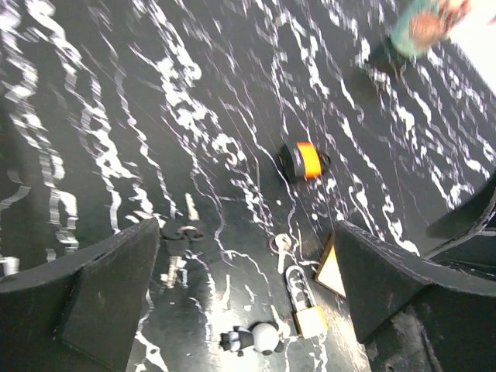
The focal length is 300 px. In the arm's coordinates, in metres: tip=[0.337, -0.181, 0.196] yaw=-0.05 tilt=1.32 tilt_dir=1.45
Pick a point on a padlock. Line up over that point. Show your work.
Padlock: pixel (308, 318)
Going straight down, the gripper lands at: (197, 280)
Error right in the picture ≈ 0.117 m
Error up in the picture ≈ -0.033 m
Picture right, in the arm's axes = (cos(yaw), sin(yaw)) = (cos(-0.05), sin(-0.05)) = (0.999, -0.050)
Picture up, in the arm's axes = (-sin(yaw), cos(yaw)) = (0.050, 0.999)
Move = error right × picture right + error up × picture up = 0.117 × (0.999, -0.050) + (-0.033) × (0.050, 0.999) = (0.115, -0.039) m
Target = tip + move = (0.337, -0.181) + (0.115, -0.039) = (0.452, -0.220) m
Distance to move = √(0.115² + (-0.039)²) = 0.121 m
Lined up already (within 0.02 m)? 0.121 ≥ 0.02, so no
